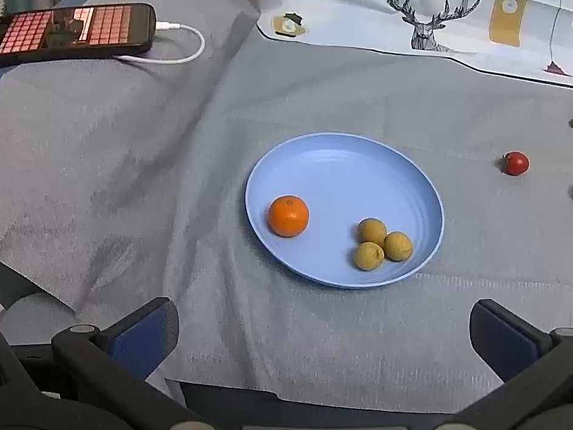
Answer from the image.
Q: I'm about to grab the blue plate. How wide is it?
A: 19.7 cm.
Q: distance from camera to the rough green-yellow fruit at pixel [398, 247]?
A: 41.0 cm.
